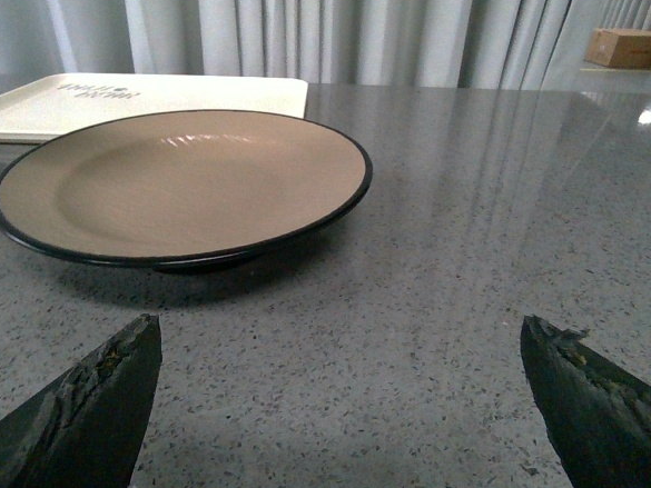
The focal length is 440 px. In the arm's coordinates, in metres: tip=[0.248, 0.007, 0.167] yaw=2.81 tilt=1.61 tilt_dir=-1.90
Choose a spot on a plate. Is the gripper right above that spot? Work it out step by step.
Plate: pixel (184, 179)
Going straight down, the gripper lands: below the picture
Offset right in the picture ≈ -0.091 m
Offset up in the picture ≈ 0.224 m
Picture right, in the arm's axes = (cos(yaw), sin(yaw)) = (cos(2.81), sin(2.81)) = (-0.946, 0.326)
Picture up, in the arm's axes = (-sin(yaw), cos(yaw)) = (-0.326, -0.946)
Move = offset right · picture right + offset up · picture up = -0.091 · (-0.946, 0.326) + 0.224 · (-0.326, -0.946) = (0.013, -0.242) m
Goal = tip + move = (0.248, 0.007) + (0.013, -0.242) = (0.261, -0.235) m
Length of the move = √(0.013² + (-0.242)²) = 0.242 m
Lined up (within 0.02 m)? 0.242 ≥ 0.02, so no
